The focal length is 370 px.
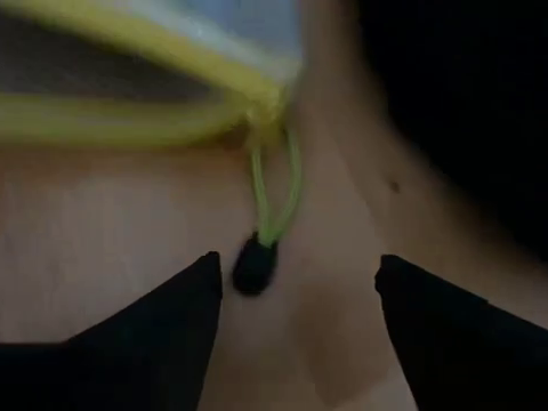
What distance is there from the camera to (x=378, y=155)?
137 millimetres

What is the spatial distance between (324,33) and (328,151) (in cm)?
5.6

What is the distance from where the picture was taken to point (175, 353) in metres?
0.06

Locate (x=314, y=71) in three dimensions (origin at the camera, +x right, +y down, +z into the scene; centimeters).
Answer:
(1.6, -5.3, 14.7)

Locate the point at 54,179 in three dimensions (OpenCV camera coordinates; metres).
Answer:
(-0.066, -0.008, 0.109)

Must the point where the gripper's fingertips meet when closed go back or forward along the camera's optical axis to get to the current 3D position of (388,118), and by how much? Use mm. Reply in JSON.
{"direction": "forward", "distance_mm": 35}

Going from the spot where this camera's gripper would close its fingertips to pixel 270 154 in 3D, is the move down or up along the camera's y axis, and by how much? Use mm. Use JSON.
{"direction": "up", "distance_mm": 37}

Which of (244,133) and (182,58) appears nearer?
(182,58)

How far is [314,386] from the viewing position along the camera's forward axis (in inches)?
4.18

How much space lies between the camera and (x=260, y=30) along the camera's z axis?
114 millimetres

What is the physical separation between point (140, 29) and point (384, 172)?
0.09m

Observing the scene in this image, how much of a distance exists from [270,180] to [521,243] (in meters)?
0.10

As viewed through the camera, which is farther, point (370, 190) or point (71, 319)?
point (370, 190)

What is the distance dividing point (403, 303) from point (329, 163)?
0.196 ft

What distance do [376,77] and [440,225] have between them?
0.06 meters

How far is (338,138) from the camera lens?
0.449 ft

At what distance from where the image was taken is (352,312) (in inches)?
4.55

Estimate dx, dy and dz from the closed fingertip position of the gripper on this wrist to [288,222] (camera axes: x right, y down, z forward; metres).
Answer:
(-0.002, -0.014, 0.012)

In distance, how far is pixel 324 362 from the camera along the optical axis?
0.358 ft

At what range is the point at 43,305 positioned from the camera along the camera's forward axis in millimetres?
96

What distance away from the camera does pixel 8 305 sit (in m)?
0.09

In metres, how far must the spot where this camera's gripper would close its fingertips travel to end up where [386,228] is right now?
0.04

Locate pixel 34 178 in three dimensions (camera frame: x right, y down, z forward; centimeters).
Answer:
(-7.2, -0.8, 10.8)

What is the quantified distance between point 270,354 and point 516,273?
0.09m
